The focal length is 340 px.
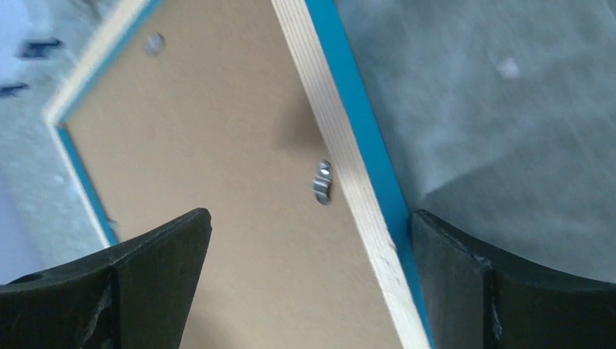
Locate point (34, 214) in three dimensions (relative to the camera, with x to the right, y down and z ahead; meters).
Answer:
(-0.461, 0.067, 0.595)

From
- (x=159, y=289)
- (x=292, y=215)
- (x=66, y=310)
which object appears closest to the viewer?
(x=66, y=310)

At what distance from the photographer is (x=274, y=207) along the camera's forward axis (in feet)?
0.675

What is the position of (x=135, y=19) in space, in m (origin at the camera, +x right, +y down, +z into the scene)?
(-0.113, -0.102, 0.229)

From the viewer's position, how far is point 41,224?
0.591m

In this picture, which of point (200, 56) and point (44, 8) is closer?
point (200, 56)

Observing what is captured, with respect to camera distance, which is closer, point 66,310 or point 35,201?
point 66,310

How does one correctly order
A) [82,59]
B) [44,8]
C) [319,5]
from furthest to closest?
[82,59] > [44,8] > [319,5]

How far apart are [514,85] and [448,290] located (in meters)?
0.072

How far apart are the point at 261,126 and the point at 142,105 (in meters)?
0.125

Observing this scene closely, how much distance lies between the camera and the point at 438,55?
0.125 m

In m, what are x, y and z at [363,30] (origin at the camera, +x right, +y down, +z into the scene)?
(0.023, -0.059, 0.140)

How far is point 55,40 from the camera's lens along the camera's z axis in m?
0.261

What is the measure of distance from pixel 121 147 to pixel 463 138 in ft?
0.941

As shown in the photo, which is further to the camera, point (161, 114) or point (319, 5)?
point (161, 114)

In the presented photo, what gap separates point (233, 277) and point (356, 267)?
0.387ft

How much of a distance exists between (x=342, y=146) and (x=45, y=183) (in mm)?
515

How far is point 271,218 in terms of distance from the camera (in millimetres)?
210

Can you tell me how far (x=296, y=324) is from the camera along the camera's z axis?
23.1cm

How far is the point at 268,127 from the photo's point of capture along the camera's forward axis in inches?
7.40

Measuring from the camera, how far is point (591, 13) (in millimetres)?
95

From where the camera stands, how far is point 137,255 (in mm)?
94
